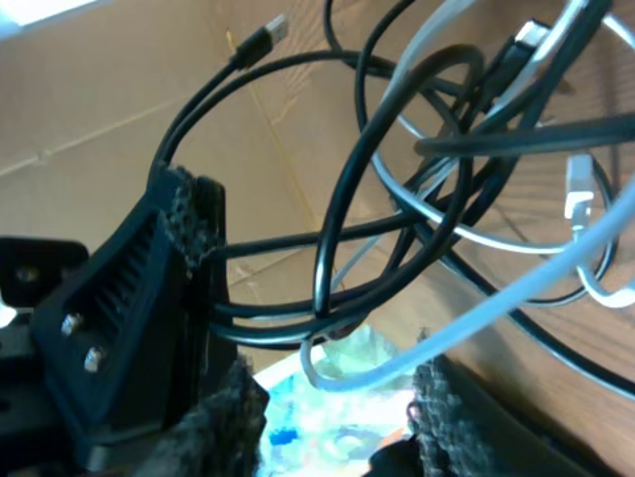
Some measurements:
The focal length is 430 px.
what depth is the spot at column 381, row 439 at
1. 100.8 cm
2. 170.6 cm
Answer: 1
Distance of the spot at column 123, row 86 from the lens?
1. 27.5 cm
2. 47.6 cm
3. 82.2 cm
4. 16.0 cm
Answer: 3
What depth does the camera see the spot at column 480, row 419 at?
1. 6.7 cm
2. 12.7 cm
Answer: 1
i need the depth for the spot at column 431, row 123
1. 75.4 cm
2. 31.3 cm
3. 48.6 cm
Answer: 2
